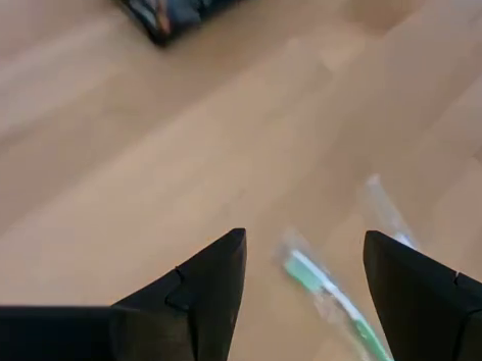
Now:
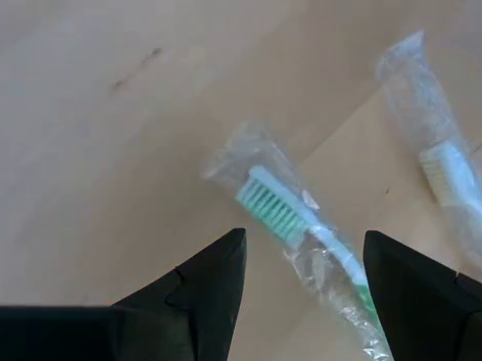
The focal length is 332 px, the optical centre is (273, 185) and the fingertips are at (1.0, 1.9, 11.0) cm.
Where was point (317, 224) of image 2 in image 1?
[328, 282]
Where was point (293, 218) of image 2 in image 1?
[315, 279]
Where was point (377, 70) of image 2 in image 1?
[357, 194]
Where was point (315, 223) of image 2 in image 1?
[327, 282]
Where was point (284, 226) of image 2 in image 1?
[310, 283]
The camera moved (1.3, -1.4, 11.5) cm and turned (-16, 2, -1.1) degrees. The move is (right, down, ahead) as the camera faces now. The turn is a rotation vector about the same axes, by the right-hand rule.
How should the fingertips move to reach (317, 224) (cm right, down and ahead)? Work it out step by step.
Match in image 1: (328, 282)
Lens distortion: small
Without the rotation = (328, 282) rotated by (16, -2, 1.1) degrees = (313, 187)
Parallax in y = 187 − 224 = -37 px
Pixels from centre = 187 − 185 = 2 px
Depth = (focal length × move down − pixels from centre × move ahead) / parallax = (332 × (-1.4) − 2 × 11.5) / (-37) = (-464.8 − 23) / (-37) = -487.8 / (-37) = 13.2 cm
Right of the camera = (x − centre x) × depth / focal length = (317 − 273) × 13.2 / 332 = 1.7 cm
Down from the camera = (y − centre y) × depth / focal length = (224 − 185) × 13.2 / 332 = 1.6 cm
Offset = (right, down, depth) − fingertips = (1.7, 1.6, 13.2) − (1.0, 1.9, 11.0) = (0.7, -0.3, 2.2) cm
Between the fingers? no
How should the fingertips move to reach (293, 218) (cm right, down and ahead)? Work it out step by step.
Match in image 1: (315, 279)
Lens distortion: small
Without the rotation = (315, 279) rotated by (16, -2, 1.1) degrees = (301, 184)
Parallax in y = 184 − 218 = -34 px
Pixels from centre = 184 − 185 = -1 px
Depth = (focal length × move down − pixels from centre × move ahead) / parallax = (332 × (-1.4) − (-1) × 11.5) / (-34) = (-464.8 − (-11.5)) / (-34) = -453.3 / (-34) = 13.3 cm
Right of the camera = (x − centre x) × depth / focal length = (293 − 273) × 13.3 / 332 = 0.8 cm
Down from the camera = (y − centre y) × depth / focal length = (218 − 185) × 13.3 / 332 = 1.3 cm
Offset = (right, down, depth) − fingertips = (0.8, 1.3, 13.3) − (1.0, 1.9, 11.0) = (-0.2, -0.6, 2.3) cm
Between the fingers? no
